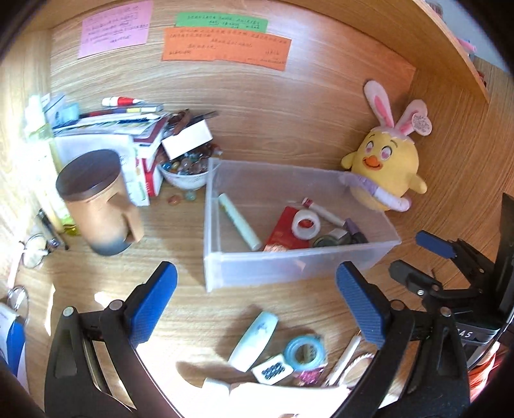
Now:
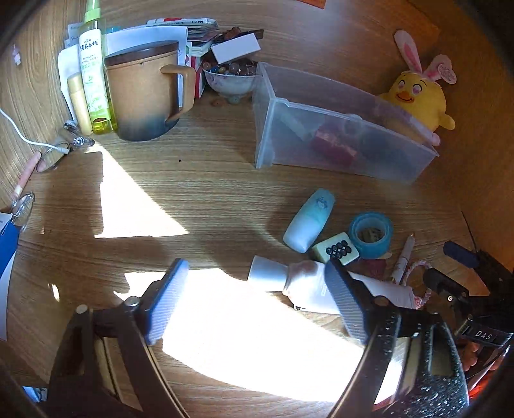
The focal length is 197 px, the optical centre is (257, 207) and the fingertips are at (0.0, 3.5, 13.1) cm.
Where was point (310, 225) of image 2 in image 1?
[250, 352]
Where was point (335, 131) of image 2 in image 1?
[279, 257]
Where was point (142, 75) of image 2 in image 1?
[92, 210]
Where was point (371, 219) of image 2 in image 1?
[304, 343]
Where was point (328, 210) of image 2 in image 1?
[269, 333]
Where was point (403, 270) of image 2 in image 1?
[342, 370]
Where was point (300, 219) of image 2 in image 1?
[241, 348]
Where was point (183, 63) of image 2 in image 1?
[134, 169]
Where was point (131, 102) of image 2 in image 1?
[89, 232]
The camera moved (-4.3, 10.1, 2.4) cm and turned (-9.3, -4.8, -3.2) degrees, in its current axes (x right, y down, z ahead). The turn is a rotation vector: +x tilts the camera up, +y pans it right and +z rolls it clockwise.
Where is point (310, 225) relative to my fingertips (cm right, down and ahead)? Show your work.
Same point in image 1: (250, 352)
Lens distortion: too large to triangulate
Depth ≈ 15.2 cm
Right of the camera = (x − centre x) × depth ÷ focal length = (310 − 257) × 15.2 ÷ 197 = 4.1 cm
Down from the camera = (y − centre y) × depth ÷ focal length = (225 − 207) × 15.2 ÷ 197 = 1.4 cm
Offset = (right, down, depth) − fingertips = (4.1, 1.4, 15.2) − (0.0, 3.5, 13.1) = (4.1, -2.1, 2.1) cm
Would the fingertips close on that exact spot? no
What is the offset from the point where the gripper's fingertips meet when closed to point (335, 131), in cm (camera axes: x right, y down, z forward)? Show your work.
Same point in image 1: (279, 257)
Lens distortion: too large to triangulate
Depth ≈ 17.2 cm
Right of the camera ≈ 7.7 cm
Down from the camera ≈ -7.4 cm
Offset = (right, down, depth) − fingertips = (7.7, -7.4, 17.2) − (0.0, 3.5, 13.1) = (7.7, -10.9, 4.1) cm
Would the fingertips close on that exact spot? no
